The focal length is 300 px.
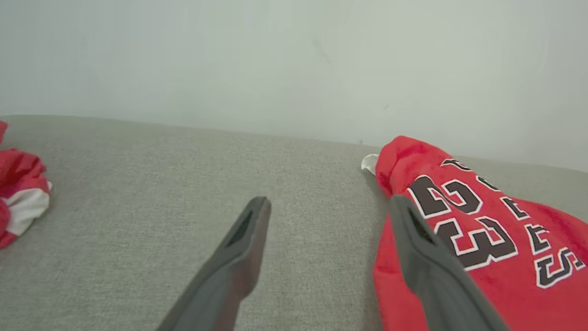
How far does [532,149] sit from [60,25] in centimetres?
101.0

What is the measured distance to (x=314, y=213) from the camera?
262mm

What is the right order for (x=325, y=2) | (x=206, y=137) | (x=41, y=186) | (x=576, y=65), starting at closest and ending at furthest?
1. (x=41, y=186)
2. (x=206, y=137)
3. (x=325, y=2)
4. (x=576, y=65)

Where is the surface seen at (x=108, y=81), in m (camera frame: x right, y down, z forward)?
(-0.299, -0.136, 0.504)

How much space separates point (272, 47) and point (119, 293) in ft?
1.373

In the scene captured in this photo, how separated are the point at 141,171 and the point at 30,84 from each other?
0.376 metres

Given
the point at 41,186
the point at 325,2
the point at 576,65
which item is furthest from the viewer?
the point at 576,65

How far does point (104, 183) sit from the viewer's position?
262 millimetres

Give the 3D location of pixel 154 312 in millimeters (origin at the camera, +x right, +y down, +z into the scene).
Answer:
(-80, 85, 179)

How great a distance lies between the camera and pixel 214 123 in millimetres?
567

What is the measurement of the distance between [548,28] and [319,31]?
0.458 metres

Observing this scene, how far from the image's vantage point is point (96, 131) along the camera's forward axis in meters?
0.332

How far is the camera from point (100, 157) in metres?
0.290

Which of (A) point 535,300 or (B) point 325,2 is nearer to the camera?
(A) point 535,300

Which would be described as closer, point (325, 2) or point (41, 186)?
point (41, 186)

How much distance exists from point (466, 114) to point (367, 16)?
1.065 ft

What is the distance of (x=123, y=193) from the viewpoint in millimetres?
255

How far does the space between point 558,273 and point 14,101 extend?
29.28 inches

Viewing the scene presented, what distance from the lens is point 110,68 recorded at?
492 mm

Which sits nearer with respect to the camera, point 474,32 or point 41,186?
point 41,186

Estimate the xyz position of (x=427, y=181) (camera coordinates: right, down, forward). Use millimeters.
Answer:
(118, 15, 255)

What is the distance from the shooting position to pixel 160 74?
0.506 meters

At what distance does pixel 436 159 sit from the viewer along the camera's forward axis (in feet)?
0.940
